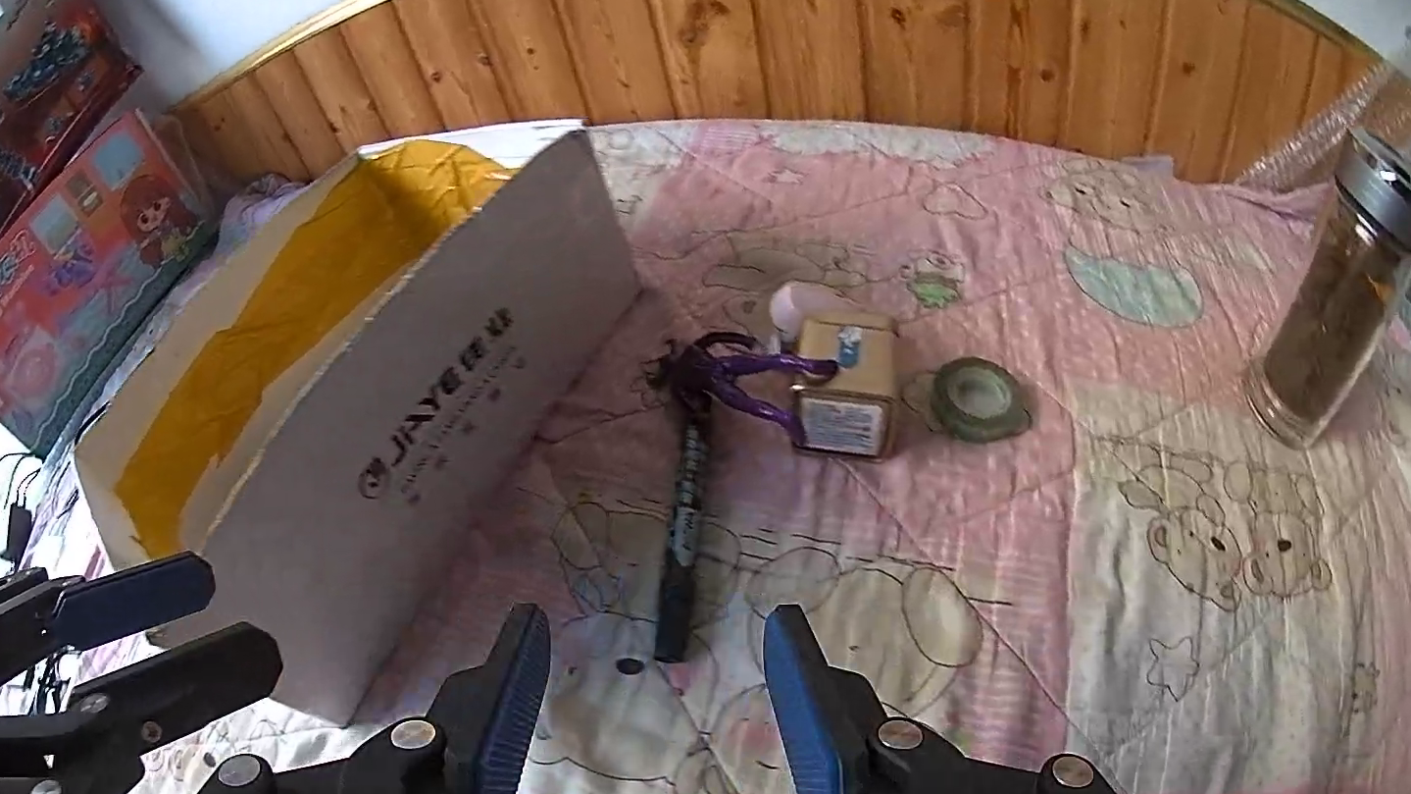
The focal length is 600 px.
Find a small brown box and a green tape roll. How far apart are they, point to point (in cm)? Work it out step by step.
Small brown box: pixel (848, 411), depth ≈ 24.4 cm
Green tape roll: pixel (979, 402), depth ≈ 26.5 cm
Offset in the image plane ≈ 7.8 cm
Depth offset = 26.5 − 24.4 = 2.1 cm
Total distance = √(offset in the image plane² + depth offset²) = √(7.8² + 2.1²) = 8.1 cm
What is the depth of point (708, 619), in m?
0.240
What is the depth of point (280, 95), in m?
0.569
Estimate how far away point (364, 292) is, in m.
0.421
